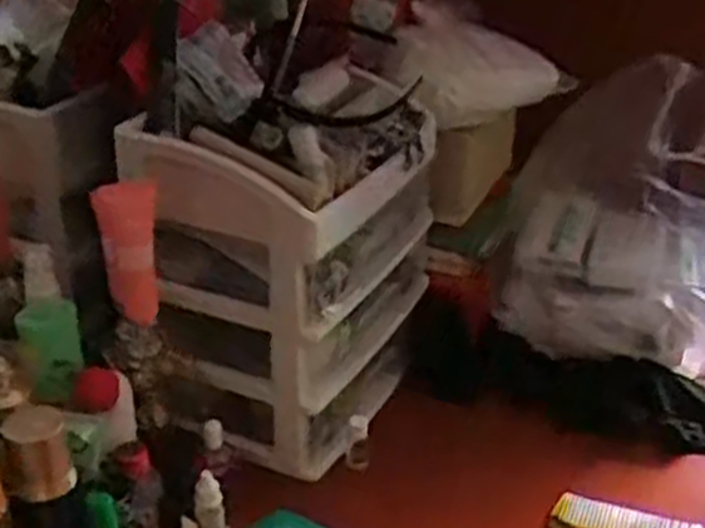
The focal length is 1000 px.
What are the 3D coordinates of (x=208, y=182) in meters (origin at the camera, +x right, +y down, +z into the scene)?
(-0.102, -0.058, 0.714)

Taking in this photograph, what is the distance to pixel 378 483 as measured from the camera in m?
0.787

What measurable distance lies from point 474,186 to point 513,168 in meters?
0.043

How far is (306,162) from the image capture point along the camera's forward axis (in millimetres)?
725

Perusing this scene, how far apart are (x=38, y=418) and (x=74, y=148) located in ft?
0.753

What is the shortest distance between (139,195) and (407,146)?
0.742ft

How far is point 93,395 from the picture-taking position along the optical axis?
0.700 meters

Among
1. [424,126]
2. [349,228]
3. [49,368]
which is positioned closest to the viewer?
[49,368]

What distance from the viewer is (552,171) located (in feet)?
3.365

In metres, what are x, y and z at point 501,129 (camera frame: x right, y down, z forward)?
(0.144, -0.130, 0.980)

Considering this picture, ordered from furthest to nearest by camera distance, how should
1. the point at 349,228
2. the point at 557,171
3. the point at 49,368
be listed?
the point at 557,171
the point at 349,228
the point at 49,368

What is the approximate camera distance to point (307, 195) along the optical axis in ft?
2.348

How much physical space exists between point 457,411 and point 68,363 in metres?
0.325

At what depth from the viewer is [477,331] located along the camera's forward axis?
93.2 centimetres

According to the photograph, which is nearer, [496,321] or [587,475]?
[587,475]

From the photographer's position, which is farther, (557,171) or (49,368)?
(557,171)

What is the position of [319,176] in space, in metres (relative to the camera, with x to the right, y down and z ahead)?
(-0.024, -0.064, 0.737)

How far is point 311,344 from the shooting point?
0.749 meters

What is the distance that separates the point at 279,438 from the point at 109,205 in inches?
9.39

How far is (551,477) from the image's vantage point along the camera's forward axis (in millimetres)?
794

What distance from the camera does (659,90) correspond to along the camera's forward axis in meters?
0.933

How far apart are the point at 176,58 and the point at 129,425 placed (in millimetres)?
275

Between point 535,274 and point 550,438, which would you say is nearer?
point 550,438
